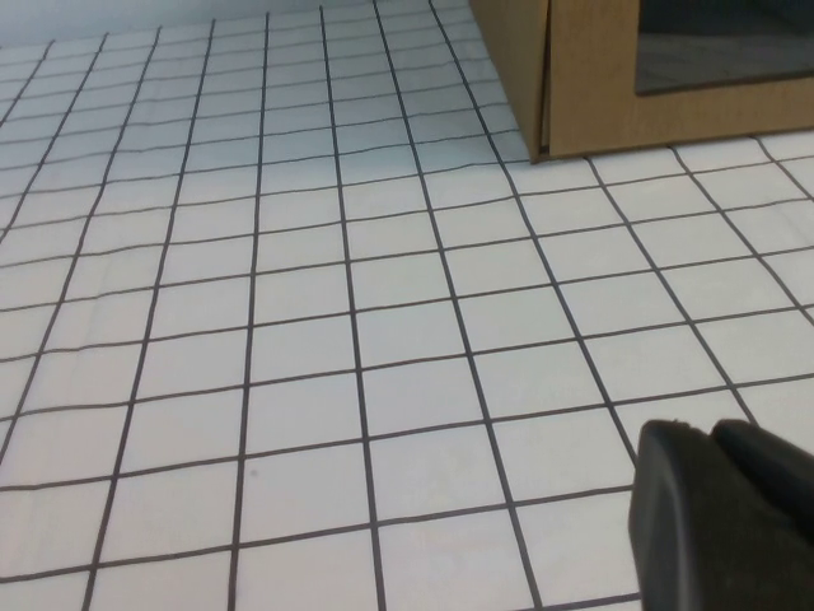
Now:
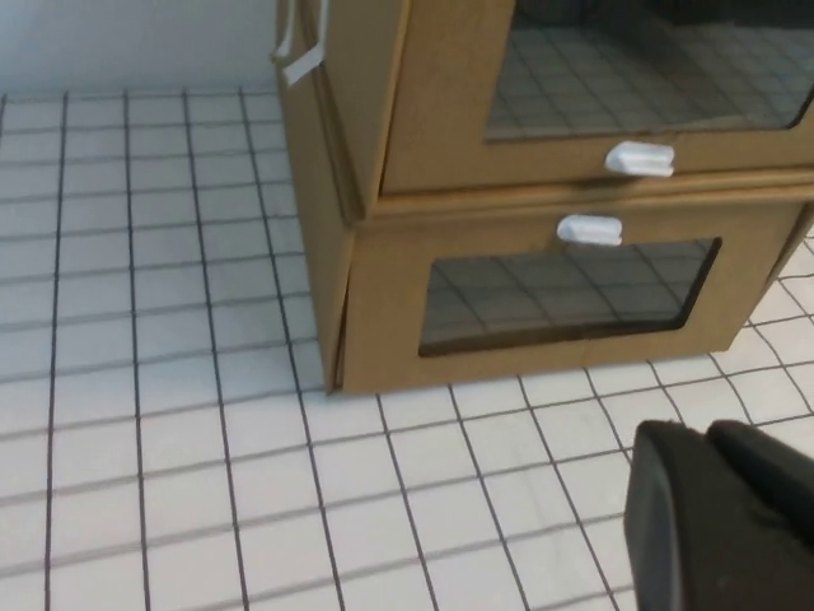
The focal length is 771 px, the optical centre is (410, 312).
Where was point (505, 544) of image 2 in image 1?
[758, 253]
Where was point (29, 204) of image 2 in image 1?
[240, 73]
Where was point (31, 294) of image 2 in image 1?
[241, 121]
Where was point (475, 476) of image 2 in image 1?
[710, 207]
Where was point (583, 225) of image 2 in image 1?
out of view
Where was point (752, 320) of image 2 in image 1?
out of view
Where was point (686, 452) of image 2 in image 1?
on the gripper
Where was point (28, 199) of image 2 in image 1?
[238, 70]
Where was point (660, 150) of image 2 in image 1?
out of view
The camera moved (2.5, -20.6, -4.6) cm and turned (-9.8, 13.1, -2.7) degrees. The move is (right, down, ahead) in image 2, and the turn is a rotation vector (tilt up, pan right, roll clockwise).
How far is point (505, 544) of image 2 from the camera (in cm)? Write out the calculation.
Match in image 1: (758, 253)
Lens distortion: small
With the camera's turn undone = (758, 253) rotated by (9.8, -13.1, 2.7) degrees = (573, 138)
Parallax in y = 138 - 544 = -406 px
Pixels from centre = 138 - 312 = -174 px
Depth = (focal length * move down - pixels from centre * move ahead) / parallax = (771 * (-20.6) - (-174) * (-4.6)) / (-406) = (-15882.6 - 800.4) / (-406) = -16683 / (-406) = 41.1 cm
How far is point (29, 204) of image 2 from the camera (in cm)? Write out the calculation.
Match in image 1: (240, 73)
Lens distortion: small
With the camera's turn undone = (240, 73) rotated by (9.8, -13.1, 2.7) degrees = (37, -124)
Parallax in y = -124 - 204 = -328 px
Pixels from centre = -124 - 312 = -436 px
Depth = (focal length * move down - pixels from centre * move ahead) / parallax = (771 * (-20.6) - (-436) * (-4.6)) / (-328) = (-15882.6 - 2005.6) / (-328) = -17888.2 / (-328) = 54.5 cm
